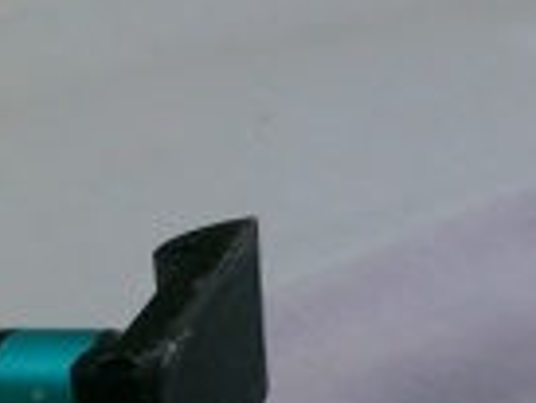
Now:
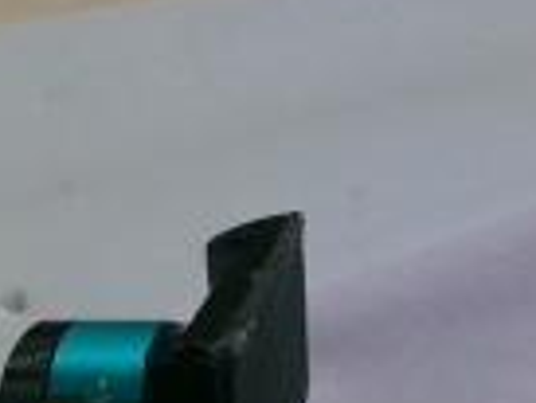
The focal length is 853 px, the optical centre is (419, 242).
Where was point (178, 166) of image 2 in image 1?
[95, 96]
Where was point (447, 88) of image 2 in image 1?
[349, 32]
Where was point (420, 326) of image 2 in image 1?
[319, 226]
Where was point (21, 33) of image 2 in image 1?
out of view
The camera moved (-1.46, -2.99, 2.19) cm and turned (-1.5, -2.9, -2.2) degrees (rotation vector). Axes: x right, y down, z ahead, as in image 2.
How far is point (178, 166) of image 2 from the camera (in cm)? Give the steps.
In image 1: (95, 96)
Lens distortion: small
Corrected for the turn = (95, 96) rotated by (1.5, 2.9, 2.2) degrees = (148, 64)
Parallax in y = 64 - 166 = -102 px
Pixels from centre = 64 - 242 = -178 px
Depth = (focal length * move down - pixels from centre * move ahead) / parallax = (853 * (-2.99) - (-178) * 2.19) / (-102) = (-2550.47 - (-389.82)) / (-102) = -2160.65 / (-102) = 21.2 cm
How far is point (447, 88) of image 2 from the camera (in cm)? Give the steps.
In image 1: (349, 32)
Lens distortion: small
Corrected for the turn = (349, 32) rotated by (1.5, 2.9, 2.2) degrees = (401, 7)
Parallax in y = 7 - 88 = -81 px
Pixels from centre = 7 - 242 = -235 px
Depth = (focal length * move down - pixels from centre * move ahead) / parallax = (853 * (-2.99) - (-235) * 2.19) / (-81) = (-2550.47 - (-514.65)) / (-81) = -2035.82 / (-81) = 25.1 cm
